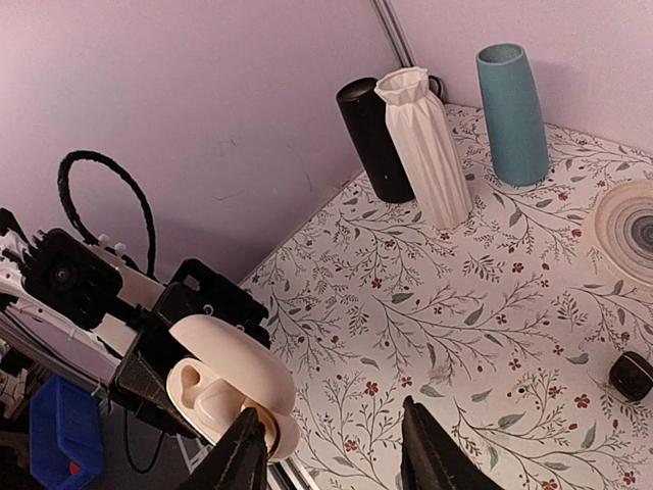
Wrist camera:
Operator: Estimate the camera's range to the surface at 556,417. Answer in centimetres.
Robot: 28.1 cm.
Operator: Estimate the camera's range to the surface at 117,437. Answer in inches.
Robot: The camera is 20.9 in from the surface at 117,437.
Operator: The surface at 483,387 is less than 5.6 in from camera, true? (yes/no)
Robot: no
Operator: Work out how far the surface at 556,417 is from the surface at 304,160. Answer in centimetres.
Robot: My estimate is 63.7 cm.
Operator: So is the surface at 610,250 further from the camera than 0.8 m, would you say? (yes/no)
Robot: no
